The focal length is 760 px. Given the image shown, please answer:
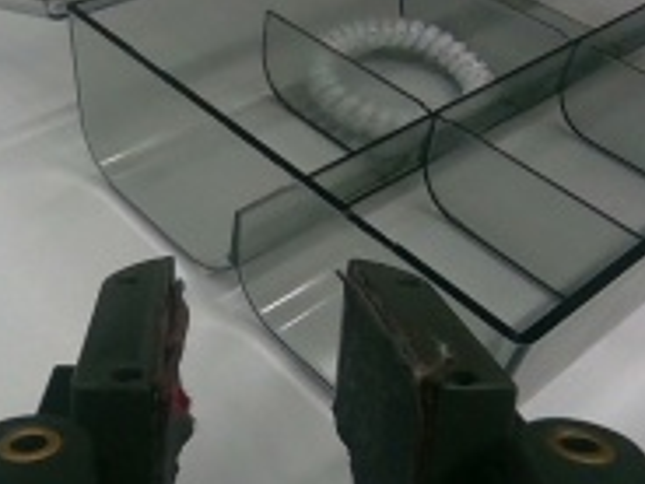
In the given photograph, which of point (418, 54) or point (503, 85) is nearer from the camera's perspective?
point (503, 85)

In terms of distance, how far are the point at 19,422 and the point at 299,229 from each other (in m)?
0.081

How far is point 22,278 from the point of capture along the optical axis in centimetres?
16.7

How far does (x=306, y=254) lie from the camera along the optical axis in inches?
5.82

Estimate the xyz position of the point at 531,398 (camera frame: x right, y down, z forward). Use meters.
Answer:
(0.042, 0.032, 0.163)

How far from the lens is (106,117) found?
17.6 cm

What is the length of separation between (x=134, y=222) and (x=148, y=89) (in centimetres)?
4.0

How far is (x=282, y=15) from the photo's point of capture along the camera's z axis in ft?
0.725

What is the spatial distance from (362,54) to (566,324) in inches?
5.80

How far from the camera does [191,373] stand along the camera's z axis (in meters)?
0.156

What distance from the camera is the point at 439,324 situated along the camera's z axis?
0.287 ft

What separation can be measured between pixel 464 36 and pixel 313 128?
0.194 feet

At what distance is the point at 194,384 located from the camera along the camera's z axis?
0.154 metres

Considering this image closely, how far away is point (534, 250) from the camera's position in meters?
0.189

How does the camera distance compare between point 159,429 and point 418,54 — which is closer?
point 159,429

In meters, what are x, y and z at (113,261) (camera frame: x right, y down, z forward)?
(-0.050, 0.004, 0.176)

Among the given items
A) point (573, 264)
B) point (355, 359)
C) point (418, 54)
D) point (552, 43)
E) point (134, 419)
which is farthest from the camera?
point (418, 54)
